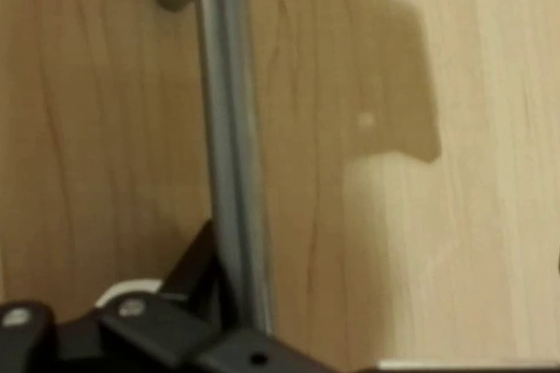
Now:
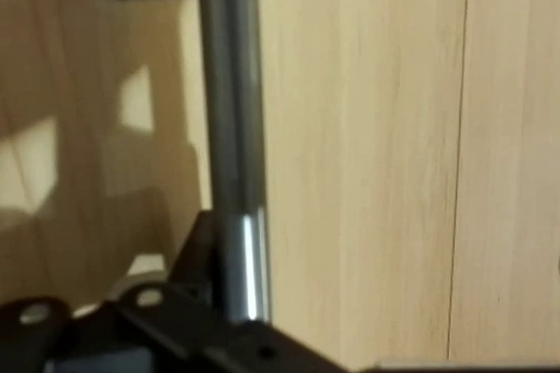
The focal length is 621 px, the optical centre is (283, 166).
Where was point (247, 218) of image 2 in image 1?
moved
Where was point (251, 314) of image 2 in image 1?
moved
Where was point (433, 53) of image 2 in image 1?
out of view
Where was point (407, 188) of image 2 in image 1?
out of view
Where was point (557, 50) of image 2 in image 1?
out of view
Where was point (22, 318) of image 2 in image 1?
on the gripper
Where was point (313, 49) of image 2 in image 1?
out of view
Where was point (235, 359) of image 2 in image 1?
on the gripper
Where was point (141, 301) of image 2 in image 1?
on the gripper
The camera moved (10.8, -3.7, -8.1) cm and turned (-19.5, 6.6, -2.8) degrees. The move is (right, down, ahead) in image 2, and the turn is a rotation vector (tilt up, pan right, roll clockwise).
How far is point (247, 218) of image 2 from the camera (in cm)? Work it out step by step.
Match in image 1: it moved, so can't triangulate
Depth ≈ 13.3 cm
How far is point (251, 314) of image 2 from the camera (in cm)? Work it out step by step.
Match in image 1: it moved, so can't triangulate
Depth ≈ 13.5 cm
